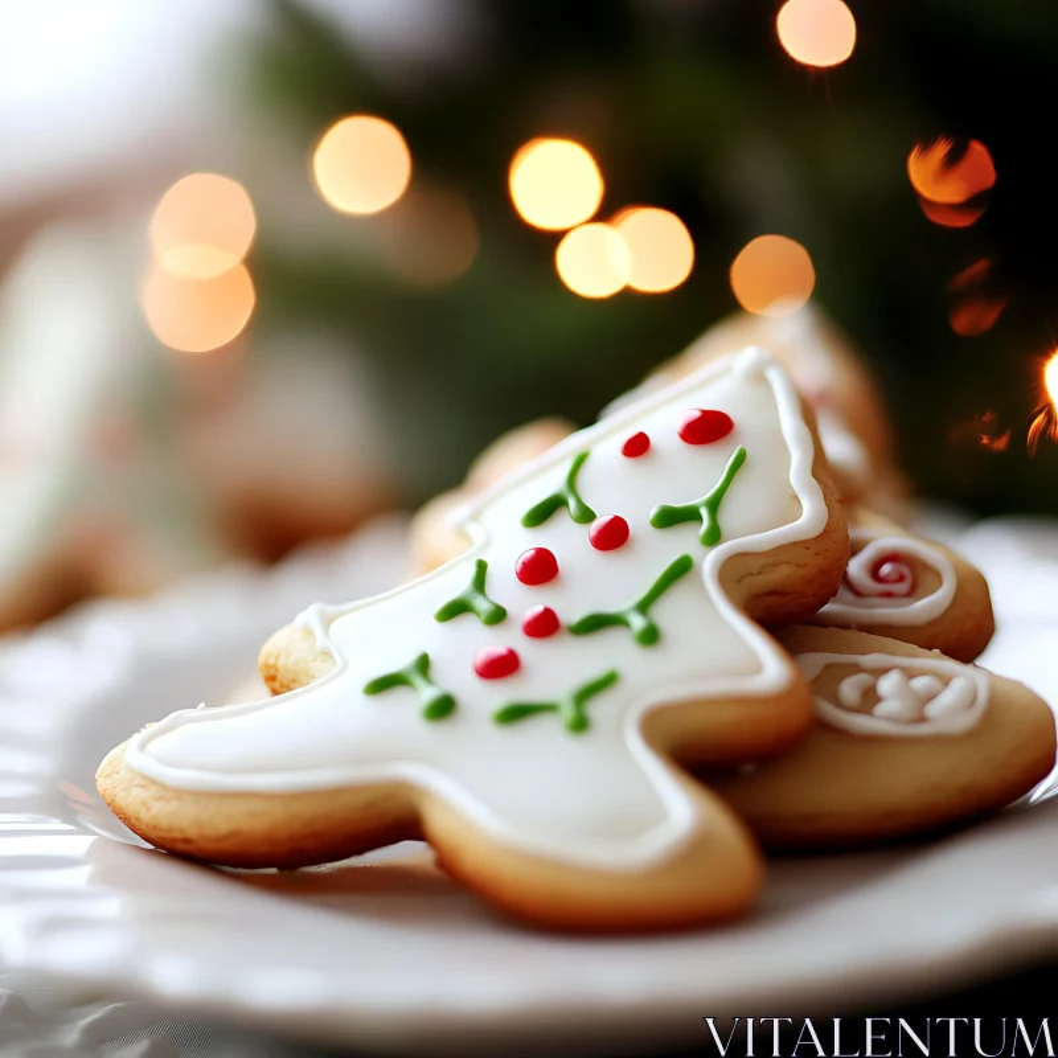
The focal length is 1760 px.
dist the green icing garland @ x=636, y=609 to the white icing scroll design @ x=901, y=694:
3.4 cm
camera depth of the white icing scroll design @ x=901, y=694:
21.7 cm
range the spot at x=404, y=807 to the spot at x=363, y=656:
2.4 cm
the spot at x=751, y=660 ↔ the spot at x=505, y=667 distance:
3.0 cm
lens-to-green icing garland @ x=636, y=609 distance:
21.7 cm
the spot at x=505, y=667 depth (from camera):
21.2 cm
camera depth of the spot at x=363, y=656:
22.3 cm
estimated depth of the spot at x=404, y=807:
20.6 cm
